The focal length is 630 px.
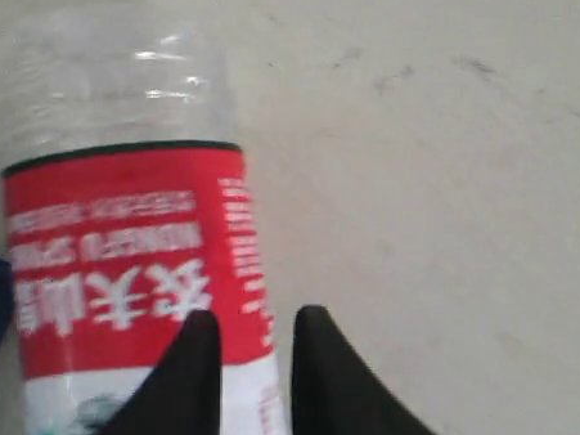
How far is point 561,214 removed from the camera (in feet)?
0.621

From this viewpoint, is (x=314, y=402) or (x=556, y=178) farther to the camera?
(x=556, y=178)

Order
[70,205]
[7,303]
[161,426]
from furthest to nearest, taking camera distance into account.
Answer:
[7,303]
[70,205]
[161,426]

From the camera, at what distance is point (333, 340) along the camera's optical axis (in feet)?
0.343

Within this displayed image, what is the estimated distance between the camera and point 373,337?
0.192 meters

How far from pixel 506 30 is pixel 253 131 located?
8.2cm

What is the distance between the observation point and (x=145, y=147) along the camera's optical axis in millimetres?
147

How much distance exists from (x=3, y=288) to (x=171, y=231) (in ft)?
0.237

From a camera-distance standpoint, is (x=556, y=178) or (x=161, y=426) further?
(x=556, y=178)

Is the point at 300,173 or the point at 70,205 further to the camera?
the point at 300,173

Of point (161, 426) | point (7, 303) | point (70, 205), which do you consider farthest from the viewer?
point (7, 303)

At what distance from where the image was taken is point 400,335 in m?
0.191

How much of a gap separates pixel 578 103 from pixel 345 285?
0.086 meters

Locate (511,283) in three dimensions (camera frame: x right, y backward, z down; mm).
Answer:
(64, -189, 19)

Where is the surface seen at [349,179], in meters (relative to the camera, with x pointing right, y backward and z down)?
(0.018, -0.194, -0.012)

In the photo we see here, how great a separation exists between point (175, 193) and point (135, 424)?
73 mm

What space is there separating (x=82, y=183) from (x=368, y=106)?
92mm

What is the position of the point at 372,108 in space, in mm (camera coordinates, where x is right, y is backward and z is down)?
(25, -195, -33)

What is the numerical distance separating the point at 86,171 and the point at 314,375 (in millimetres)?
79

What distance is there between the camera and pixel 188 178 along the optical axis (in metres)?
0.147

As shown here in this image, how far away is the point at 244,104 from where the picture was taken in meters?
0.198

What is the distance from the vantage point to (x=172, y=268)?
14.4cm

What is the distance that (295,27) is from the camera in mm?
198
